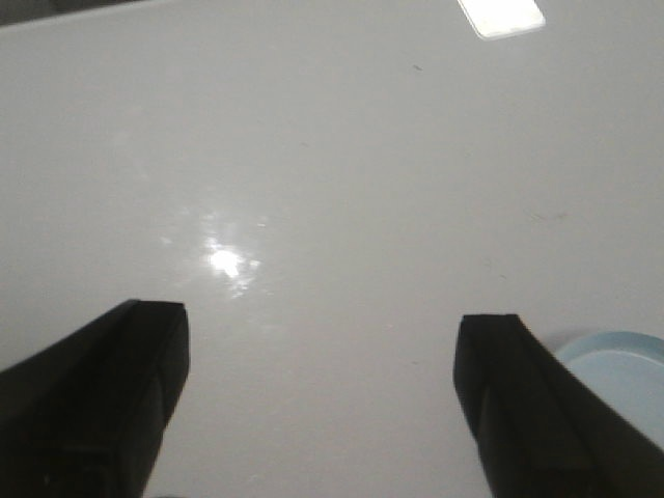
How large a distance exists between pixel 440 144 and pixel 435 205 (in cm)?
7.2

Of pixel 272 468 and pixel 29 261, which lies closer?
pixel 272 468

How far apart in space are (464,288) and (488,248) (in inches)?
1.87

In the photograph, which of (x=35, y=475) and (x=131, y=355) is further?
(x=131, y=355)

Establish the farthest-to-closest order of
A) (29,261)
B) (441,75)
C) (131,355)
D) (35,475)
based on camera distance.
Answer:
(441,75) → (29,261) → (131,355) → (35,475)

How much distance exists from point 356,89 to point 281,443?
1.171ft

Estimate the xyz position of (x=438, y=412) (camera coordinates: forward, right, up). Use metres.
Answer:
(0.405, 0.084, -0.148)

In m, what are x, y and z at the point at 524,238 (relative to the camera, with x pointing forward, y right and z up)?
(0.475, 0.178, -0.011)

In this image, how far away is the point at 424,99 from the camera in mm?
546

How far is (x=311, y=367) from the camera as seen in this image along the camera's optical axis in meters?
0.418

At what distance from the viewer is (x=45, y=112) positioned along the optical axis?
1.731ft

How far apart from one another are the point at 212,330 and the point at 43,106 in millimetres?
307

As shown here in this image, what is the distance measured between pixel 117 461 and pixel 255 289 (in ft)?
1.242

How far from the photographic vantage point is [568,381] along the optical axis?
87 millimetres

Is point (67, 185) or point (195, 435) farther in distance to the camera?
point (67, 185)

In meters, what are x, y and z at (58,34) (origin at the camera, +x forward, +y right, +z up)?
(0.573, -0.306, 0.213)

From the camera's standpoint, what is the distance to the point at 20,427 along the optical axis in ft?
0.228

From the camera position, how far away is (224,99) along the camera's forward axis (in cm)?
54.1

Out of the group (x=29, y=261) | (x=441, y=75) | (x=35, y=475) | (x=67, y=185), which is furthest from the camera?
(x=441, y=75)

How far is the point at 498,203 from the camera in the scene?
49.1 cm

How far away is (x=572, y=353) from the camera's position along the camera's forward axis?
1.403ft

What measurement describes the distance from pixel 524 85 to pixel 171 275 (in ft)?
1.362

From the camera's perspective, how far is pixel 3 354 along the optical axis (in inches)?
16.56
